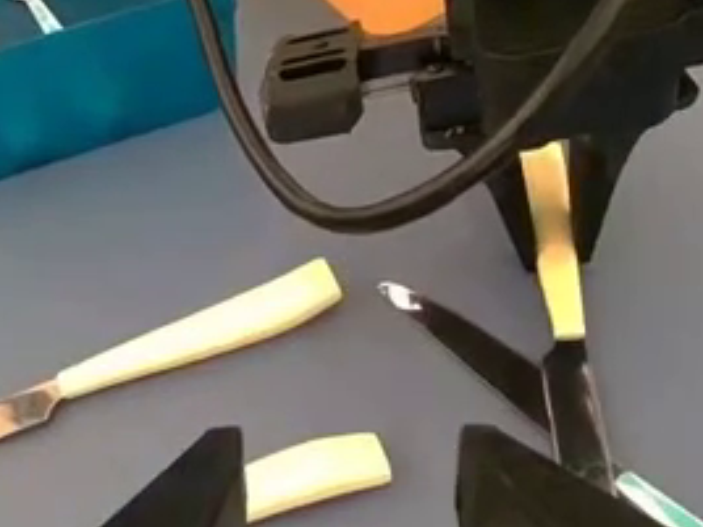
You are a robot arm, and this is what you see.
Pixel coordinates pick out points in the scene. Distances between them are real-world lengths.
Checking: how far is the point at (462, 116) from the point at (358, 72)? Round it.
about 4 cm

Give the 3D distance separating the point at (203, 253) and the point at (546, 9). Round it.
about 17 cm

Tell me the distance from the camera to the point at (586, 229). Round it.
about 30 cm

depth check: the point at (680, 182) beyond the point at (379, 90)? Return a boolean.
true

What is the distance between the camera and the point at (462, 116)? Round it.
about 28 cm

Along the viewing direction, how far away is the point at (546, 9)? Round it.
about 24 cm

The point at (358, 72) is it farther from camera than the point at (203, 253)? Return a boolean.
false

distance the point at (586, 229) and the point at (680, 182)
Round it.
about 8 cm

